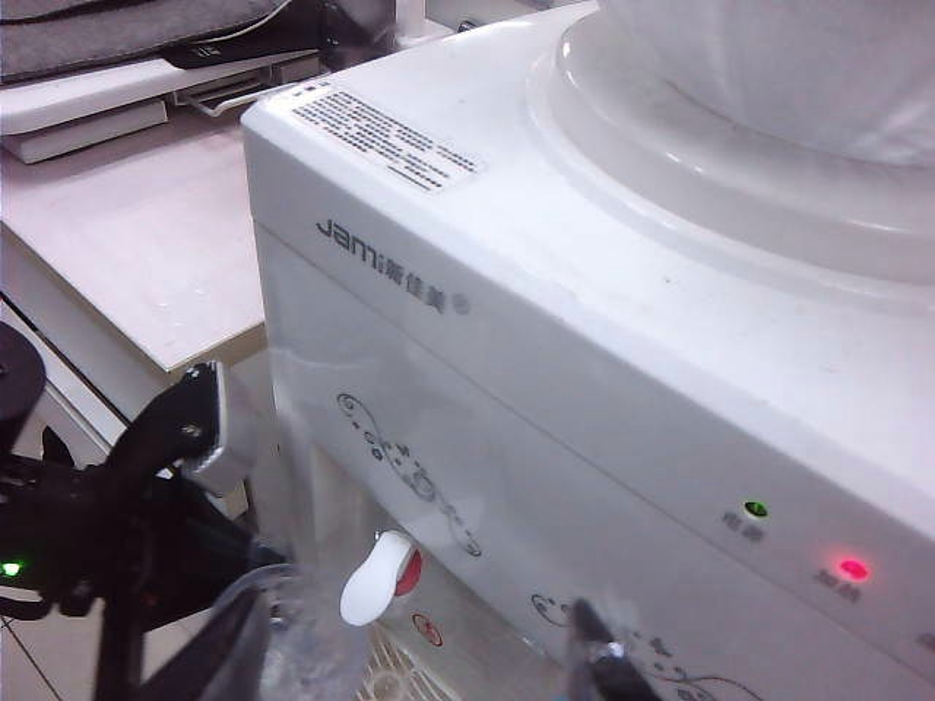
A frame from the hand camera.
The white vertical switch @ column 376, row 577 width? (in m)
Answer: Approx. 0.018 m
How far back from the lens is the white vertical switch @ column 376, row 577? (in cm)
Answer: Approx. 28.3 cm
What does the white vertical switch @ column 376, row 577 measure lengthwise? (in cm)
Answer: Approx. 4.4 cm
